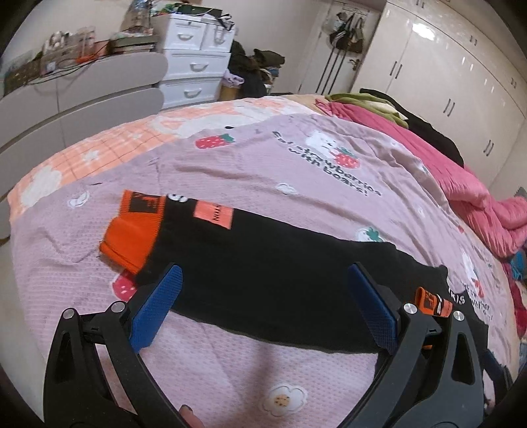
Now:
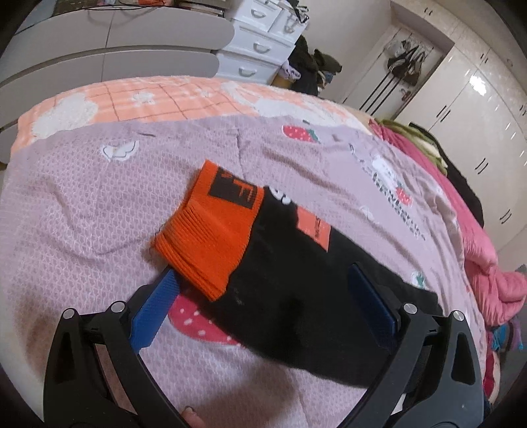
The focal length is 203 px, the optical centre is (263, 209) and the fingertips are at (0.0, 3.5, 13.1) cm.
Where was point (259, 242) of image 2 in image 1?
[165, 233]
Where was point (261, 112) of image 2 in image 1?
[182, 134]
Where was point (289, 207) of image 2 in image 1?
[186, 203]
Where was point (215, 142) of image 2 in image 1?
[140, 174]
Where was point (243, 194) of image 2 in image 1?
[150, 204]
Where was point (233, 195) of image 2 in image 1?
[143, 207]
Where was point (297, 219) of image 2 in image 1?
[194, 210]
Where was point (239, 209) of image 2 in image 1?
[149, 215]
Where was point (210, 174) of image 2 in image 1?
[128, 198]
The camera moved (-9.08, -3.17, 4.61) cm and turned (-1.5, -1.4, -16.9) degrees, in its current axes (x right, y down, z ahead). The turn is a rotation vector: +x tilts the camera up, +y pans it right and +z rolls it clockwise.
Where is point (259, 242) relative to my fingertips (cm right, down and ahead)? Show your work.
Same point in image 1: (165, 233)
Lens distortion: too large to triangulate
Depth by eye ≈ 13.7 cm
Right of the camera = (x − centre x) × depth ÷ focal length = (259 − 263) × 13.7 ÷ 203 = -0.3 cm
Down from the camera = (y − centre y) × depth ÷ focal length = (242 − 209) × 13.7 ÷ 203 = 2.2 cm
Offset = (right, down, depth) − fingertips = (-0.3, 2.2, 13.7) − (0.0, 3.5, 13.1) = (-0.3, -1.3, 0.6) cm
Between the fingers? maybe
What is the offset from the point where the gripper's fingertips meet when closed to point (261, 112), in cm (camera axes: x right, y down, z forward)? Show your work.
Same point in image 1: (182, 134)
Lens distortion: too large to triangulate
Depth by eye ≈ 28.6 cm
Right of the camera ≈ -0.3 cm
Down from the camera ≈ -14.9 cm
Offset = (right, down, depth) − fingertips = (-0.3, -14.9, 28.6) − (0.0, 3.5, 13.1) = (-0.3, -18.4, 15.5) cm
Between the fingers? no
